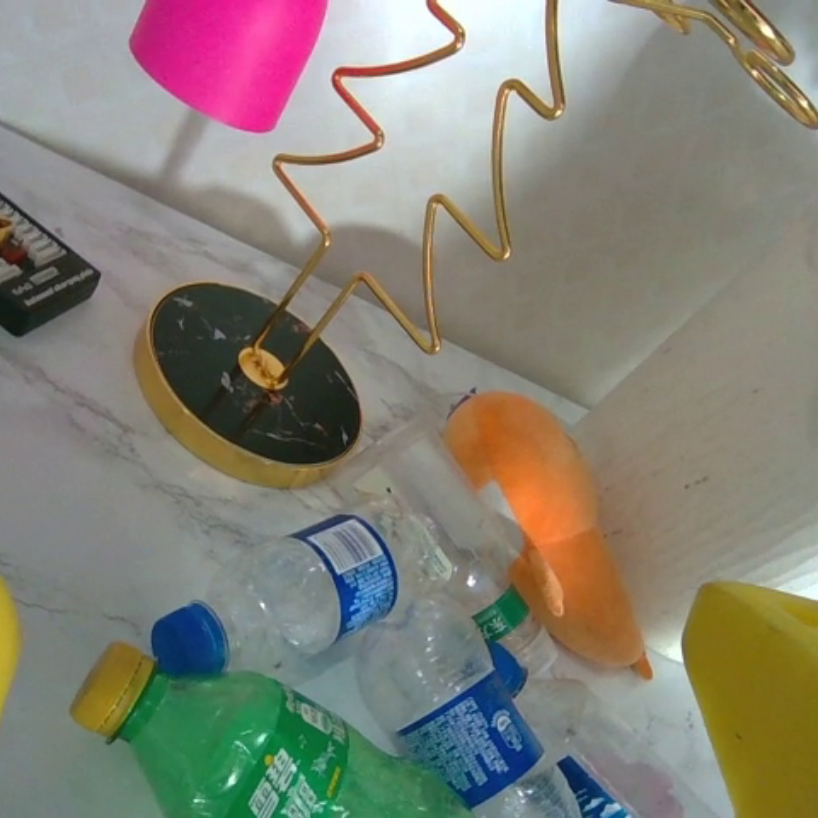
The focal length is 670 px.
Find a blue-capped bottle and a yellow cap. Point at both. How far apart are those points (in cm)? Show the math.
Blue-capped bottle: pixel (305, 588), depth ≈ 29.2 cm
Yellow cap: pixel (120, 673), depth ≈ 22.9 cm
Offset in the image plane ≈ 6.2 cm
Depth offset = 29.2 − 22.9 = 6.3 cm
Straight-line distance = √(offset in the image plane² + depth offset²) = √(6.2² + 6.3²) = 8.8 cm
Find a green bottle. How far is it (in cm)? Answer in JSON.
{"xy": [230, 745], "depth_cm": 22.7}
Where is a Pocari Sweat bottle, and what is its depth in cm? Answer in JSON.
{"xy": [432, 685], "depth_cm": 30.6}
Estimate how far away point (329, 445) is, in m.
0.415
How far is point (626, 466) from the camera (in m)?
0.495
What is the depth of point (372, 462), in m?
0.386
